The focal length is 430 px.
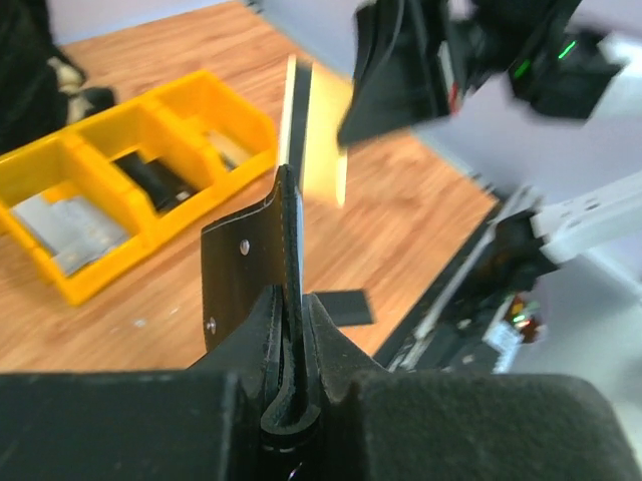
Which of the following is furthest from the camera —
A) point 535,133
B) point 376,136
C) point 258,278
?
point 535,133

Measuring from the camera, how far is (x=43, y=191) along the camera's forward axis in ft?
1.735

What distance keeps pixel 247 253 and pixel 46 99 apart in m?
0.513

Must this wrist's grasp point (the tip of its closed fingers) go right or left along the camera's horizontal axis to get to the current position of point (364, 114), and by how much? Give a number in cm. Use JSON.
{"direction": "right", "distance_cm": 3.9}

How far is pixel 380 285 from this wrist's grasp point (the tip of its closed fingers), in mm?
494

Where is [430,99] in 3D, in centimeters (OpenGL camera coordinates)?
(8.0, 10.3, -32.3)

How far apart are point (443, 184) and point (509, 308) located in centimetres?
24.9

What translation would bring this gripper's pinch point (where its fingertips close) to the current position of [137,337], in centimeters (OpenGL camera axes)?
(-19.8, -8.9, -32.7)

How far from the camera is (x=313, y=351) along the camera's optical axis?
91mm

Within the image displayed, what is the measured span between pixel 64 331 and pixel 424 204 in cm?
57.4

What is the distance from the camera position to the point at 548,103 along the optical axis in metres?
0.371

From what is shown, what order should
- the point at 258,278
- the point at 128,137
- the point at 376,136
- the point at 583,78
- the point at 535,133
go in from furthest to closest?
the point at 535,133 > the point at 128,137 > the point at 583,78 > the point at 376,136 > the point at 258,278

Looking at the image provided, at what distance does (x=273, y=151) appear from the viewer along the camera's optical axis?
25.67 inches

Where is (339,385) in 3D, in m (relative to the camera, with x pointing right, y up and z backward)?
(0.003, -0.024, -0.072)

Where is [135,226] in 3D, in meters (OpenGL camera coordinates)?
(-0.221, 0.016, -0.504)

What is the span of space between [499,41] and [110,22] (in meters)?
0.687

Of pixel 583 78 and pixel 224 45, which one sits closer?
pixel 583 78

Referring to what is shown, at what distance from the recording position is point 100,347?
457 mm

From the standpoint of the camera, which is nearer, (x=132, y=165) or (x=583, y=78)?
(x=583, y=78)

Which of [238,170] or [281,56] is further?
[281,56]

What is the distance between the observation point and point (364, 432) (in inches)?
1.31

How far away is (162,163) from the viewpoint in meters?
0.611

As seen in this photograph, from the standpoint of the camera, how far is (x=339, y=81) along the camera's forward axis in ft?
0.983

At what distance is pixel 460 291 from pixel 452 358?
117 millimetres

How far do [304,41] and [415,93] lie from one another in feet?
2.570

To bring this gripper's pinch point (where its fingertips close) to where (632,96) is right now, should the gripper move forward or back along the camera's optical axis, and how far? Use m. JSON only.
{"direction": "forward", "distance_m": 0.228}

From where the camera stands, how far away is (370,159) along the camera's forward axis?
0.781 m
